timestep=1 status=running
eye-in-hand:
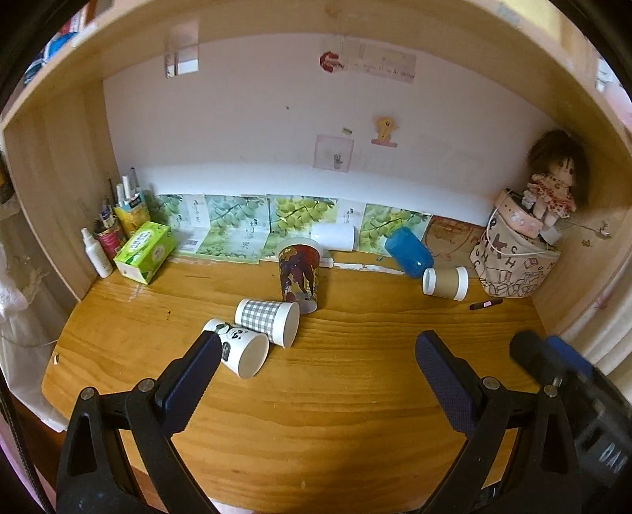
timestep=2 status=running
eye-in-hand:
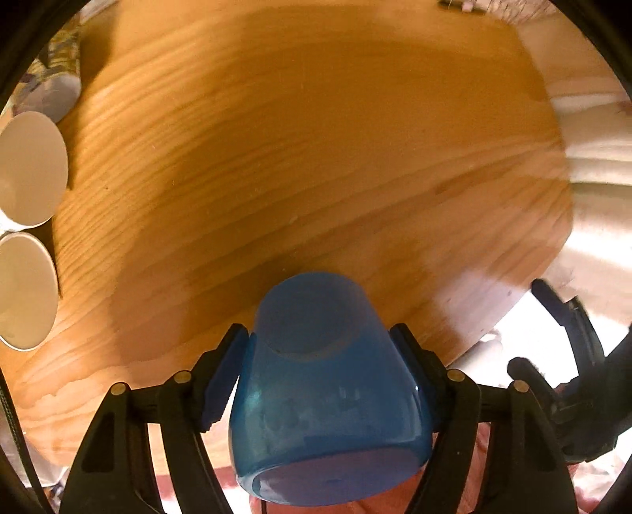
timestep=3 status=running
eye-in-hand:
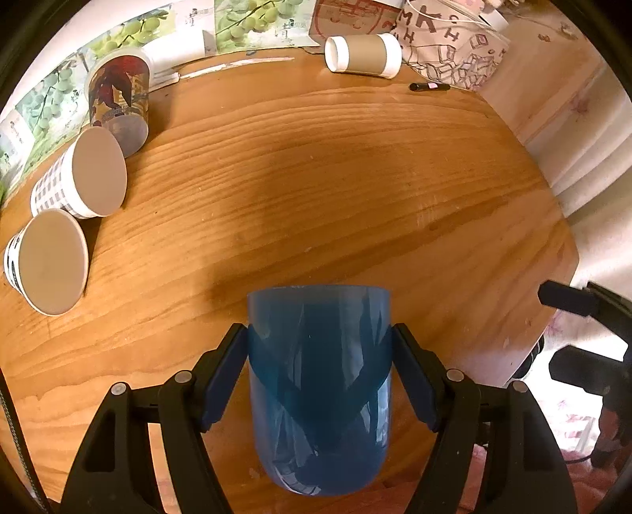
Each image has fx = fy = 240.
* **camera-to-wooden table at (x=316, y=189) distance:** 0.177 meters
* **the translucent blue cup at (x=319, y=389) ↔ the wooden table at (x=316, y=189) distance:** 0.140 meters
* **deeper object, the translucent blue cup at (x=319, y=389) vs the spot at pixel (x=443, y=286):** The spot at pixel (x=443, y=286)
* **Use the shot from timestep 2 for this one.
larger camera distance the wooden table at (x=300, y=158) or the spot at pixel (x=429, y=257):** The spot at pixel (x=429, y=257)
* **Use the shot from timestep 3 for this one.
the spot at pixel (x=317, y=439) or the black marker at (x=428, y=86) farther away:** The black marker at (x=428, y=86)
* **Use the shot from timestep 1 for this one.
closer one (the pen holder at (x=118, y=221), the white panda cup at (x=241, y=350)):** The white panda cup
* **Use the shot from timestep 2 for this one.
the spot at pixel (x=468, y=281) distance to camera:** 0.206 meters
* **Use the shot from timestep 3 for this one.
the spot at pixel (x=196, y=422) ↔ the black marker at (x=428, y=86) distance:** 0.427 meters
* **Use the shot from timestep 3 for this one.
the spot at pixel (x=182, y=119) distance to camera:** 0.180 meters
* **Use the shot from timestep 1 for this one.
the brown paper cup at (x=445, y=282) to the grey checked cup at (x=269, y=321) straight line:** 0.331 meters
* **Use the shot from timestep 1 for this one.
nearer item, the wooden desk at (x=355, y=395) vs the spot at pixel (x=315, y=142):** The wooden desk at (x=355, y=395)
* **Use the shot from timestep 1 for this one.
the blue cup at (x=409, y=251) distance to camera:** 0.480 meters
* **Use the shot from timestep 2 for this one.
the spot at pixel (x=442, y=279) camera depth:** 0.195 meters
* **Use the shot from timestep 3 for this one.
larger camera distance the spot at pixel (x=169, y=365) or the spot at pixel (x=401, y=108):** The spot at pixel (x=401, y=108)
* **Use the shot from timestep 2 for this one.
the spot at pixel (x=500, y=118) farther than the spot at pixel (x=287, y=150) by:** 0.040 meters
